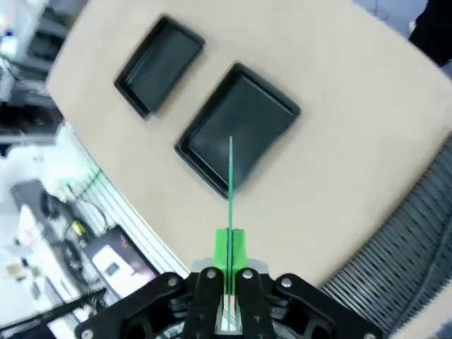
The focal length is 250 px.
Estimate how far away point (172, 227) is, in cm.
49.5
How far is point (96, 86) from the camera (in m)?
0.56
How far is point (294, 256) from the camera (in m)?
0.41
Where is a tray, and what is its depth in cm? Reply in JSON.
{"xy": [245, 109], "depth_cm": 42.0}
